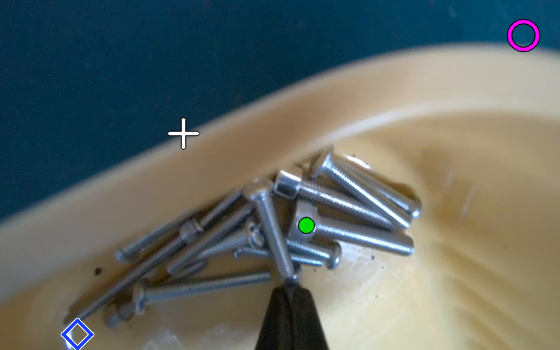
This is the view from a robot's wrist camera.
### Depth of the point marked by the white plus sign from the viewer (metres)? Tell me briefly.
0.080 m or so.

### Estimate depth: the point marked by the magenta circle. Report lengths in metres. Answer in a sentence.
It's roughly 0.080 m from the lens.

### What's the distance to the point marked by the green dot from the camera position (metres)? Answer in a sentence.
It's roughly 0.081 m from the lens.

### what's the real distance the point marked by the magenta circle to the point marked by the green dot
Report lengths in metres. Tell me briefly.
~0.096 m

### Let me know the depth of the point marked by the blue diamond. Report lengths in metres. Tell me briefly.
Maybe 0.093 m.

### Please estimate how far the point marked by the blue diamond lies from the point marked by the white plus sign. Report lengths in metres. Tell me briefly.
Roughly 0.076 m.

